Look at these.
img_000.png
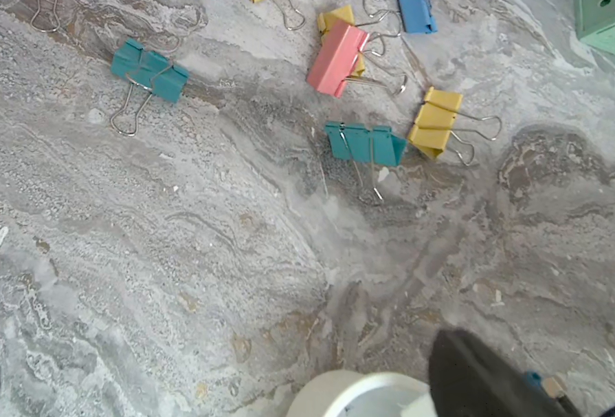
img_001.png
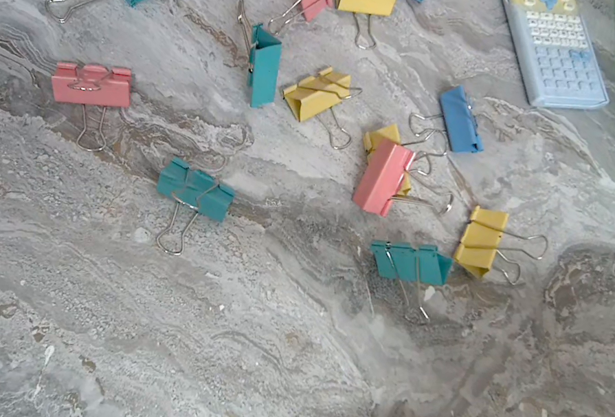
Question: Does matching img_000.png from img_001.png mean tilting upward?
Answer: No

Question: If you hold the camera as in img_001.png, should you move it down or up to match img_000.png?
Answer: Down

